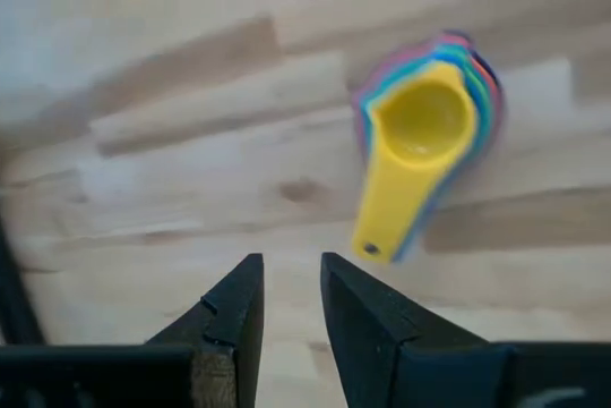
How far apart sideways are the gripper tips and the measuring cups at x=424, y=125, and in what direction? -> 8.8 centimeters to the right.
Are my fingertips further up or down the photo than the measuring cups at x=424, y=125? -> Down.
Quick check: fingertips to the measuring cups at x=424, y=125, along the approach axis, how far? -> 12.8 centimeters.
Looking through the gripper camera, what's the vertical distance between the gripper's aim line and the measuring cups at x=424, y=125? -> 2.3 centimeters up.
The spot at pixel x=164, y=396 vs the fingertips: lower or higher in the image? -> Lower.
